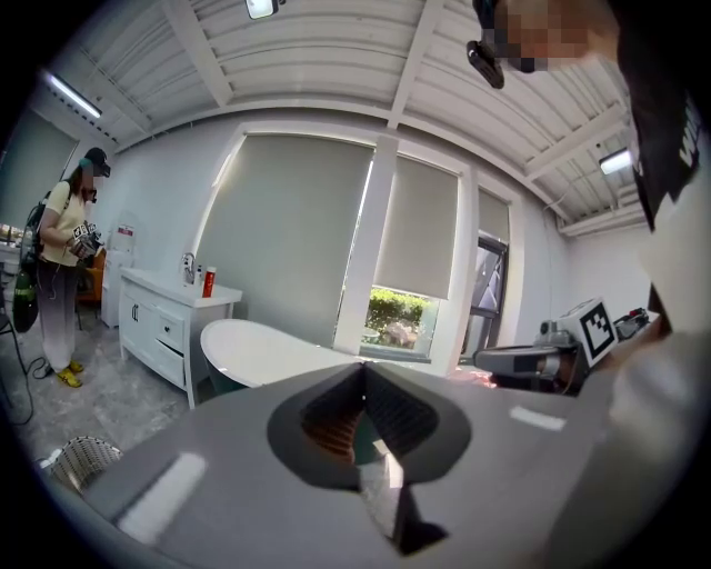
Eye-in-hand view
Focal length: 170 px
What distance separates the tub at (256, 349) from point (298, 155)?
~1.81 m
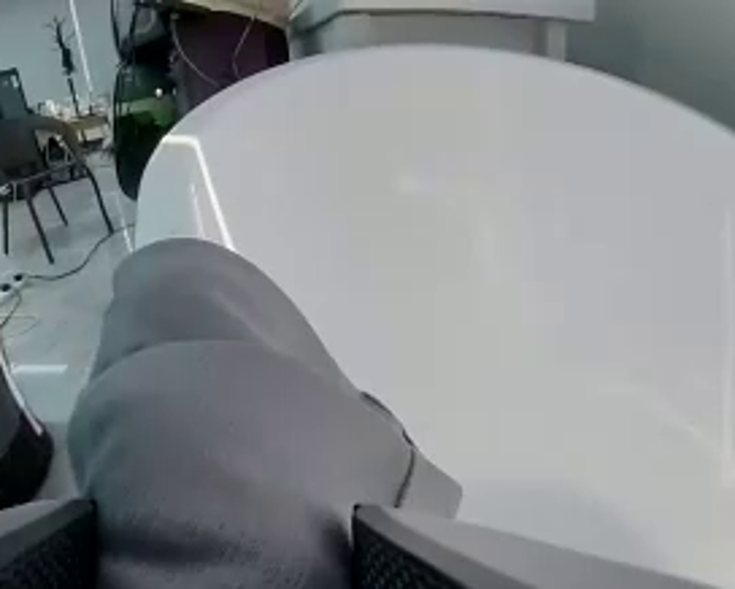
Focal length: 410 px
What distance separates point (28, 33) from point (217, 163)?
~5.36 m
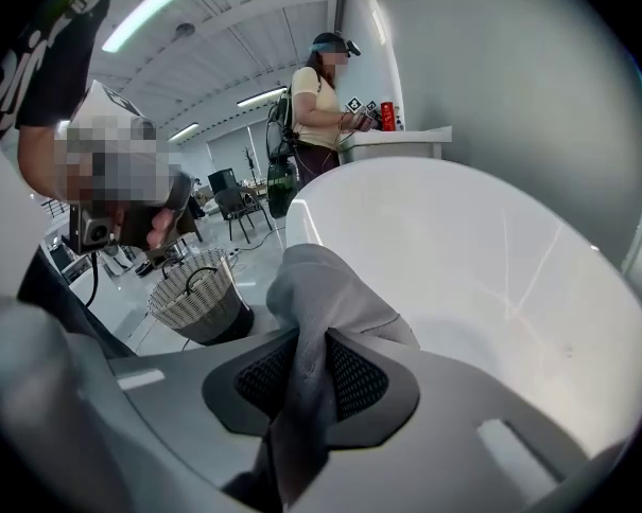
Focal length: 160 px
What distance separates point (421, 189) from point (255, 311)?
~1.03 m
